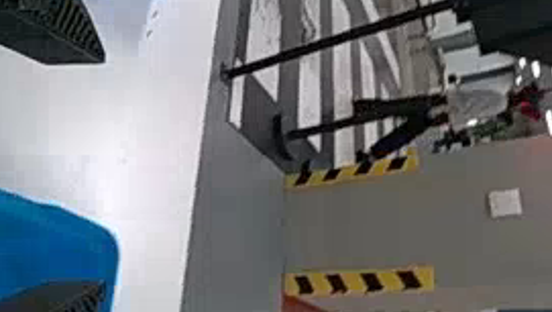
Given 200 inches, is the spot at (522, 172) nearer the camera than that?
yes

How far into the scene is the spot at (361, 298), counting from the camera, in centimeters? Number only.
237.4

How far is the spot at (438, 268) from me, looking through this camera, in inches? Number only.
81.6

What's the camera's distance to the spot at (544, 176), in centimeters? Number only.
204.2

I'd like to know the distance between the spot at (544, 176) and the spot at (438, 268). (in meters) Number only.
0.631

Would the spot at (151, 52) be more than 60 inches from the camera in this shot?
no

